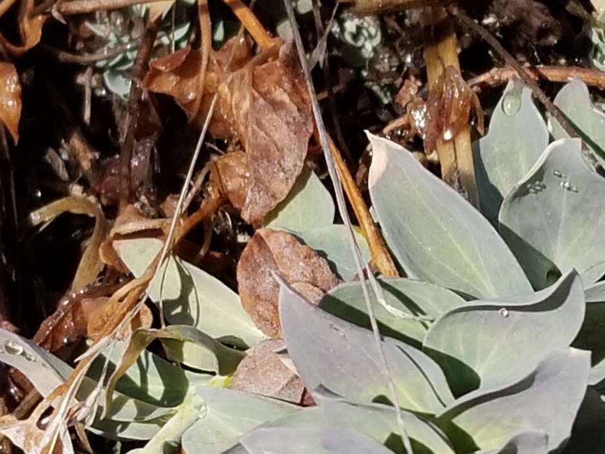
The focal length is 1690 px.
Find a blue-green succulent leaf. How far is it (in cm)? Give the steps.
Location: (439, 229)
Endpoints: (371, 163), (513, 297)
Size in the image = √((513 − 371)² + (297 − 163)²) = 195 px
True size ≈ 2.3 cm
Depth = focal length × true size / size in the image = 1690 × 2.3 / 195 = 19.9 cm
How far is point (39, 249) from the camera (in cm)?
24.4
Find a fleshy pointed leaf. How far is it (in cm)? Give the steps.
Location: (357, 360)
Endpoints: (282, 322), (446, 402)
Size in the image = √((446 − 282)² + (402 − 322)²) = 182 px
True size ≈ 2.0 cm
Depth = focal length × true size / size in the image = 1690 × 2.0 / 182 = 18.6 cm
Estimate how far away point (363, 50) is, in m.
0.236
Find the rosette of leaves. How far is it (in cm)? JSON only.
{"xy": [478, 408], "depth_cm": 18.5}
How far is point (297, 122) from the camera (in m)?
0.220
